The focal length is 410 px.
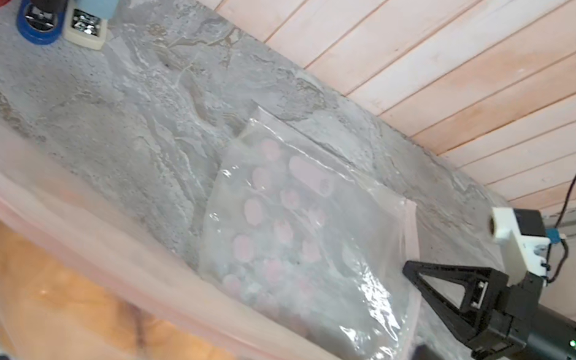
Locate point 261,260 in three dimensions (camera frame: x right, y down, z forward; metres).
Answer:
(-0.030, 0.072, 0.410)

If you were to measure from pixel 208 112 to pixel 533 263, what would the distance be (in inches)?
13.16

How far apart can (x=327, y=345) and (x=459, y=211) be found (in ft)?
1.103

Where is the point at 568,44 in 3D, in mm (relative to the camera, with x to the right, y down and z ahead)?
(306, -146, 518)

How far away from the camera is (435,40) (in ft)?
1.690

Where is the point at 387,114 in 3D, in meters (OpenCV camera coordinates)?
(0.135, -0.090, 0.623)

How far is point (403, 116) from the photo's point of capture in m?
0.625

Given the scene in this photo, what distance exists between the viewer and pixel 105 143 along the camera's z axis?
33.6 cm

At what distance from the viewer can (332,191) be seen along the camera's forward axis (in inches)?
19.91

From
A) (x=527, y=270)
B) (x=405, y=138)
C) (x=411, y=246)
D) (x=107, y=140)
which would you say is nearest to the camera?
(x=107, y=140)

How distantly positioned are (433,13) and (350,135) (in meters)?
0.164

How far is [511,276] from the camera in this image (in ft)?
1.521

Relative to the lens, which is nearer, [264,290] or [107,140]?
[107,140]

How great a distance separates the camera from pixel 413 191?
0.613 meters

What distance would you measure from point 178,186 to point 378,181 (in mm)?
290

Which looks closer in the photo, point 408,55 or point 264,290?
point 264,290

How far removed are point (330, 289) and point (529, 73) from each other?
1.155 ft

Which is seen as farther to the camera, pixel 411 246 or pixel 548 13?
pixel 411 246

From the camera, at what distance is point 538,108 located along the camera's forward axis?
0.606m

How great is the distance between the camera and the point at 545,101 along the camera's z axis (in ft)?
1.948

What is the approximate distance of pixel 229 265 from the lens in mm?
385

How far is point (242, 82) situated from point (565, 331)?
0.361 metres

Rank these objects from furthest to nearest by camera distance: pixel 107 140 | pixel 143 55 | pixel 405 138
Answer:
1. pixel 405 138
2. pixel 143 55
3. pixel 107 140
